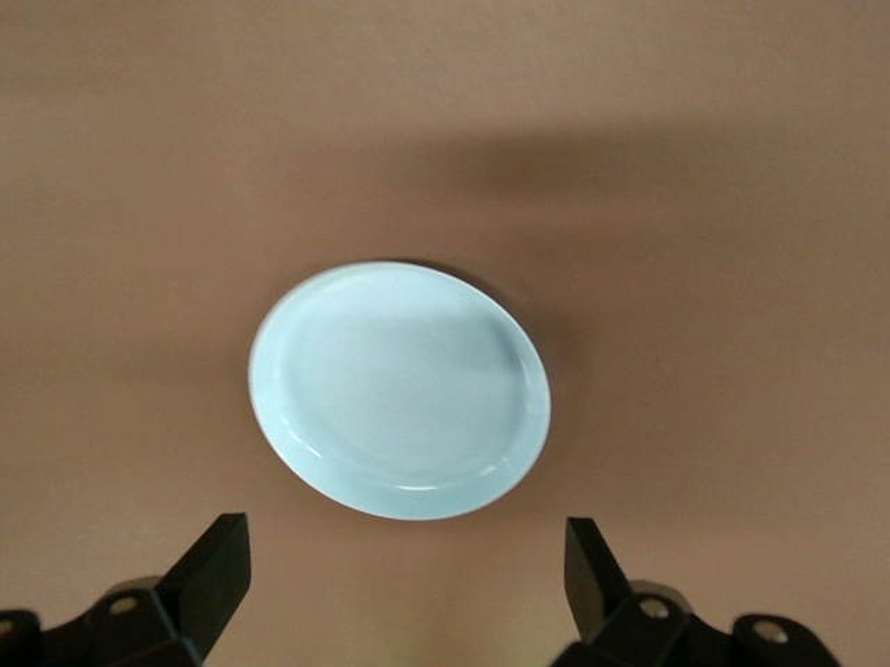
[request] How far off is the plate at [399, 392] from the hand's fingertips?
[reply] 18.3 cm.
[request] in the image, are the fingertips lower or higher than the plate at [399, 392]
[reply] Lower.
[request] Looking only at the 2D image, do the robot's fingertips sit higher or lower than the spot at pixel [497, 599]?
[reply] Higher.
